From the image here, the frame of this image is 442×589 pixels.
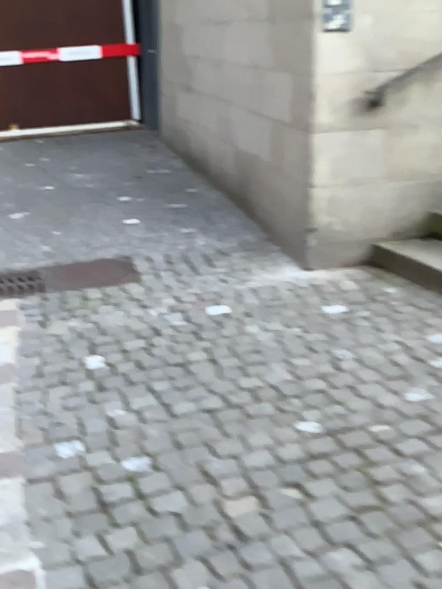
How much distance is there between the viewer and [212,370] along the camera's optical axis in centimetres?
340

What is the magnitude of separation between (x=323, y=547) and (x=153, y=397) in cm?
110

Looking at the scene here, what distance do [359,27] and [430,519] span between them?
2788mm

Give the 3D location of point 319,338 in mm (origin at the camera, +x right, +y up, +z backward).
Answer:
(422, -187, -3656)

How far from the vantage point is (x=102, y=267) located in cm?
491

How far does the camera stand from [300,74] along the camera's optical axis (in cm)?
436

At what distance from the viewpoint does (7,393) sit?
10.7ft

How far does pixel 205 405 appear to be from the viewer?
122 inches

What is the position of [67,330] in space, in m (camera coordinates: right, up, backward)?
(-0.73, -0.17, -3.92)

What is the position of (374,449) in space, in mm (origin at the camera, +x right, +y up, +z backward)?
(482, -483, -2719)

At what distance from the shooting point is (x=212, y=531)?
2337 mm

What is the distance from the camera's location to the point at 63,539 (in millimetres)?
2341

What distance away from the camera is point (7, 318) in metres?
4.11

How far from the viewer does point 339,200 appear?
178 inches
